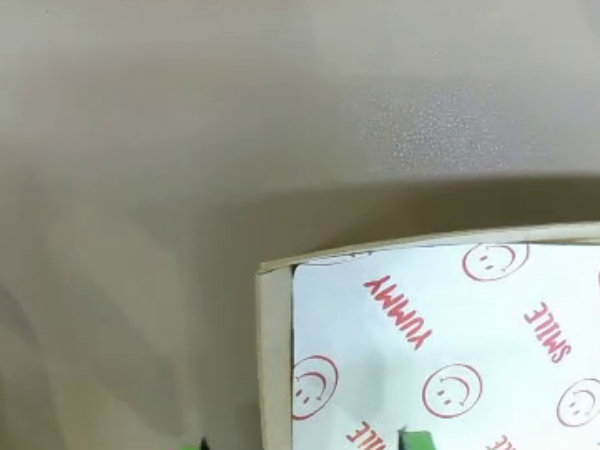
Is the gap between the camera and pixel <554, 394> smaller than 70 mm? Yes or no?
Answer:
No
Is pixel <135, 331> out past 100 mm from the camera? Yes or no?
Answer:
Yes
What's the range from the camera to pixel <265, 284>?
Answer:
139 mm
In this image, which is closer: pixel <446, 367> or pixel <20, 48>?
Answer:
Pixel <20, 48>
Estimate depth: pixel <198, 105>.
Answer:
141 mm
